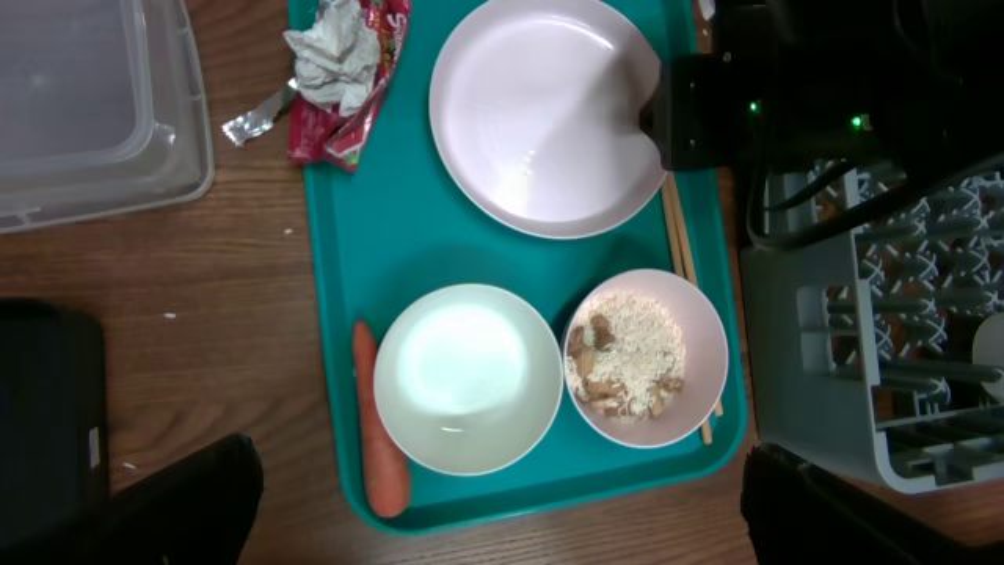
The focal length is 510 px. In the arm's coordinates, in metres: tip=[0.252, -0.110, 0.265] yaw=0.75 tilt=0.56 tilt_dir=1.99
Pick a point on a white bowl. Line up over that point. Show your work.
White bowl: at (468, 377)
Spot straight below the gripper: (425, 360)
Error right in the picture ≈ 0.030 m
Error up in the picture ≈ -0.012 m
Picture right, in the arm's axes = (cos(yaw), sin(yaw)) = (cos(0.75), sin(0.75)) = (0.732, 0.682)
Picture up, in the arm's axes = (-sin(yaw), cos(yaw)) = (-0.682, 0.732)
Move = error right × picture right + error up × picture up = 0.030 × (0.732, 0.682) + (-0.012) × (-0.682, 0.732) = (0.030, 0.012) m
New position = tip + move = (0.252, -0.110) + (0.030, 0.012) = (0.282, -0.098) m
Distance to move = √(0.030² + 0.012²) = 0.032 m
Lined up already (within 0.02 m)? 0.032 ≥ 0.02, so no
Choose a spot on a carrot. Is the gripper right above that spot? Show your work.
Carrot: at (385, 463)
Spot straight below the gripper: (425, 360)
Error right in the picture ≈ -0.026 m
Error up in the picture ≈ -0.065 m
Picture right, in the arm's axes = (cos(yaw), sin(yaw)) = (cos(0.75), sin(0.75)) = (0.732, 0.682)
Picture up, in the arm's axes = (-sin(yaw), cos(yaw)) = (-0.682, 0.732)
Move = error right × picture right + error up × picture up = -0.026 × (0.732, 0.682) + (-0.065) × (-0.682, 0.732) = (0.025, -0.065) m
New position = tip + move = (0.252, -0.110) + (0.025, -0.065) = (0.277, -0.175) m
Distance to move = √(0.025² + (-0.065)²) = 0.070 m
Lined up (within 0.02 m)? 0.070 ≥ 0.02, so no
